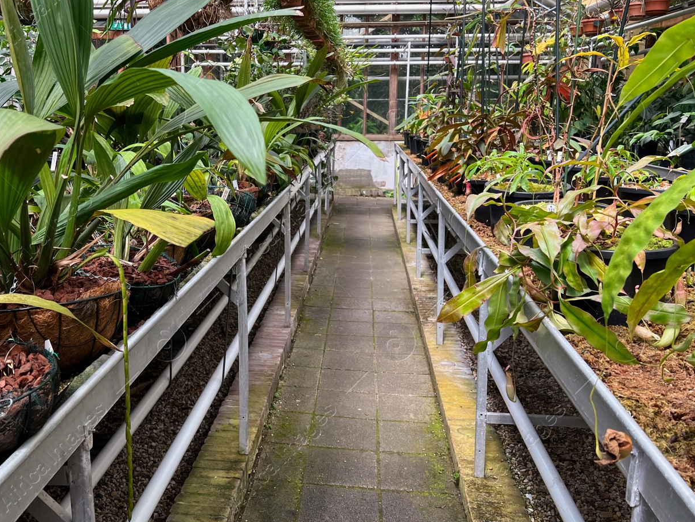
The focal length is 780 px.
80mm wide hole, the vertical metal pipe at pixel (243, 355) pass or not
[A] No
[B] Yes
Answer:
B
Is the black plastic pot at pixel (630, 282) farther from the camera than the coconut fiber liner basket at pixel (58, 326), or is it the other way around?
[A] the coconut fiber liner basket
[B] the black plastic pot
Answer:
B
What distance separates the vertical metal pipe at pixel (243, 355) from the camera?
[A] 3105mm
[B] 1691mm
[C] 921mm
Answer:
A
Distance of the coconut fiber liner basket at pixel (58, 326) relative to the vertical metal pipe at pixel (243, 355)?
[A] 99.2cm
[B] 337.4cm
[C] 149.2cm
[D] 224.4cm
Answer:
C
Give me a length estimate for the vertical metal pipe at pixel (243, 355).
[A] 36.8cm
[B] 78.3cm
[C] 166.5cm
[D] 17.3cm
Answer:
B
